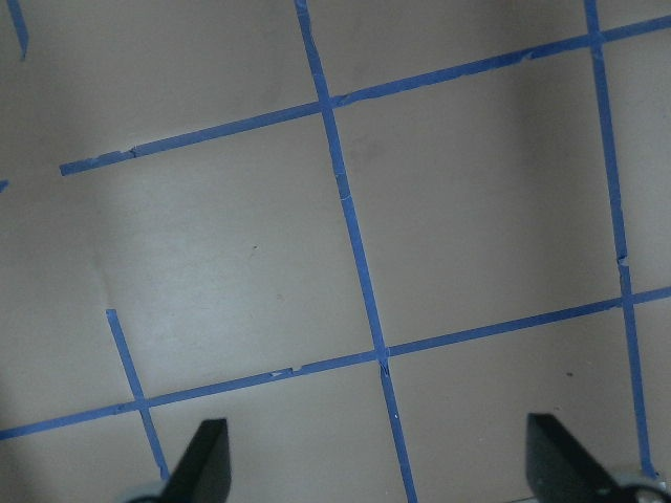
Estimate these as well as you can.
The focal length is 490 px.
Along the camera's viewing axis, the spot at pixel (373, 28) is 41.9 cm out.
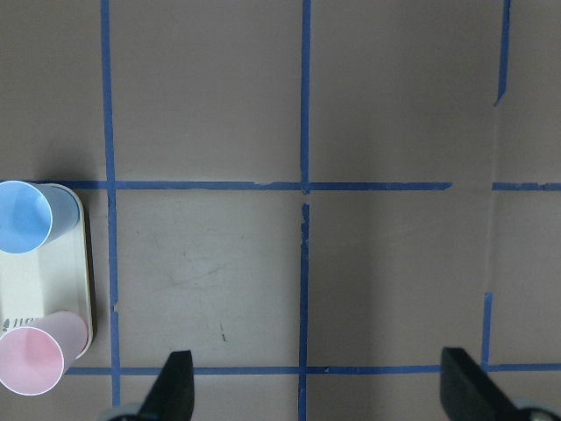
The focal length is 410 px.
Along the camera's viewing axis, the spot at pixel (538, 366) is 53.8 cm out.
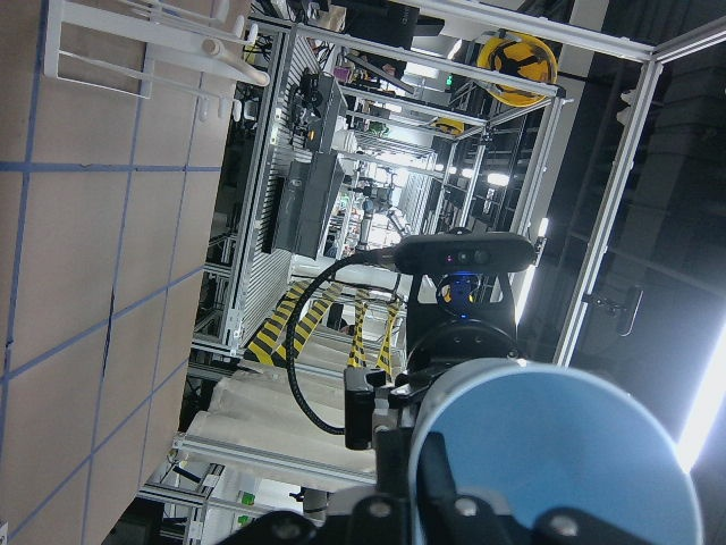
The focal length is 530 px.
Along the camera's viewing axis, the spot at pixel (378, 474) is 13.2 cm out.
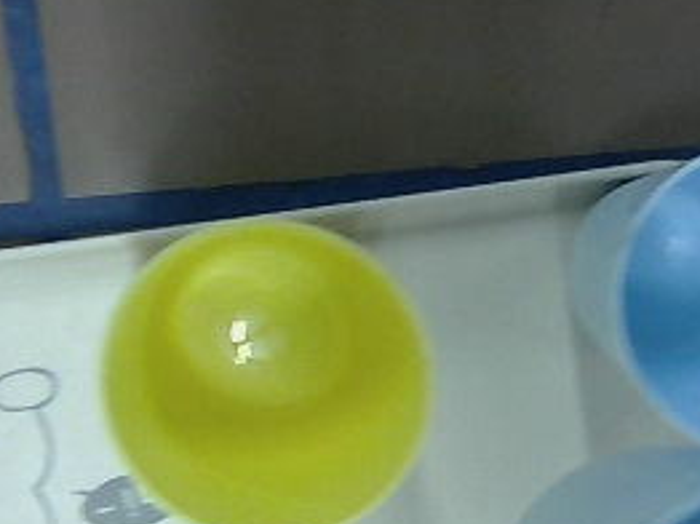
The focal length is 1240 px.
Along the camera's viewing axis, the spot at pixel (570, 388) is 35.0 cm out.
